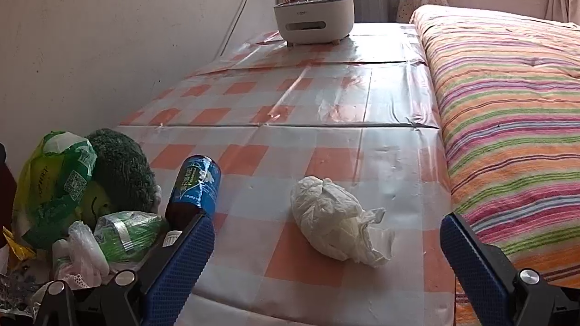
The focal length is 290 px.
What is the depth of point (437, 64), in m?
0.582
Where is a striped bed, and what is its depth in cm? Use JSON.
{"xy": [555, 114], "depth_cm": 30.0}
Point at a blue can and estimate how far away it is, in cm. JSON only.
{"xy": [195, 188], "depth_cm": 22.0}
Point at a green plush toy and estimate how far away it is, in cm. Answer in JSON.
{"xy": [121, 170], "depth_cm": 20.8}
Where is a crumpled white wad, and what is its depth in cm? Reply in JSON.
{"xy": [334, 220], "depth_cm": 18.6}
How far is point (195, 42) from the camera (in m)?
0.901
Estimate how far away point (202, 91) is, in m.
0.535
